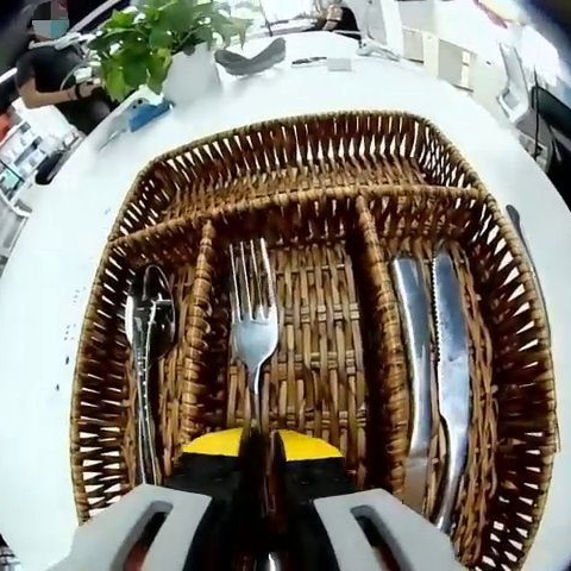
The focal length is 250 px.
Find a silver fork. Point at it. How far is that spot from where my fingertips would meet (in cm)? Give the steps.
Where the fingertips would meet: pixel (258, 405), depth ~ 12.4 cm
Silver fork: pixel (253, 297), depth ~ 14.4 cm
Forward = object depth - fingertip depth = 14.4 - 12.4 = 2.0 cm
Right of the fingertips ~ -0.3 cm
Down from the fingertips ~ -5.6 cm
Straight-line distance = sqrt(forward**2 + right**2 + down**2) = sqrt(2.0**2 + (-0.3)**2 + (-5.6)**2) = 6.0 cm
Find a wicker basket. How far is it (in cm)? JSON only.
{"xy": [338, 201], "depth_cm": 11.8}
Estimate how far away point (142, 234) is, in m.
0.144
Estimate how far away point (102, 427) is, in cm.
12.5
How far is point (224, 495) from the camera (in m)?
0.059
